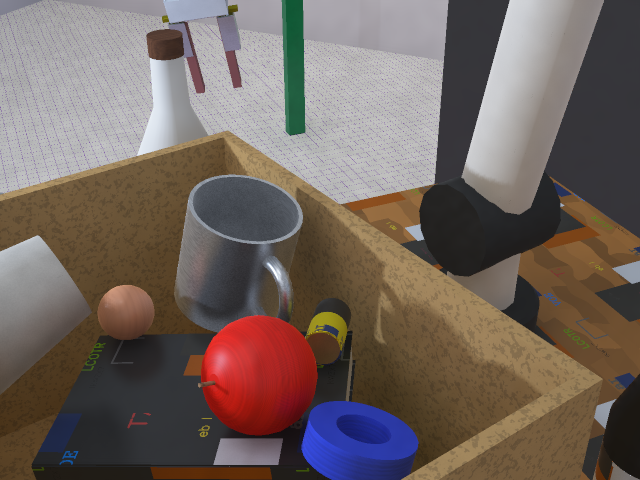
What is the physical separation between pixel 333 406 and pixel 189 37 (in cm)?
75.1

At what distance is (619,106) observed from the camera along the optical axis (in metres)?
1.48

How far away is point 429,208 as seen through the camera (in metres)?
0.77

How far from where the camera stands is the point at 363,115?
3085 mm

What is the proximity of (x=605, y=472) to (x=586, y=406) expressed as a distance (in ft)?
0.41

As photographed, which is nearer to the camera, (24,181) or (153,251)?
(153,251)

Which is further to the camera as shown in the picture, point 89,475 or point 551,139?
point 551,139

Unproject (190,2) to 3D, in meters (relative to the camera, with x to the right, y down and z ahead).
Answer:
(-0.167, -0.306, 1.051)

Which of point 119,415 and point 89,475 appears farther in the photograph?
point 119,415

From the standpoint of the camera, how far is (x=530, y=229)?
0.75m

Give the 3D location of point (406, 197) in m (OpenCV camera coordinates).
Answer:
(0.113, -0.055, 1.065)

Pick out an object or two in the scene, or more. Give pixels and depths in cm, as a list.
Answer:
- mug (232,265): 56.2 cm
- battery (328,330): 53.1 cm

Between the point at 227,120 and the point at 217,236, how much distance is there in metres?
2.56

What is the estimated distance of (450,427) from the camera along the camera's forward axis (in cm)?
55.5

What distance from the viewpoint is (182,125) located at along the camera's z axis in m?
0.71

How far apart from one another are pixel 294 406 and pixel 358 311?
0.15m

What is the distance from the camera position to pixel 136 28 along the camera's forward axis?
4014mm

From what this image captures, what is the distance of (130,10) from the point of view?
4.24 m
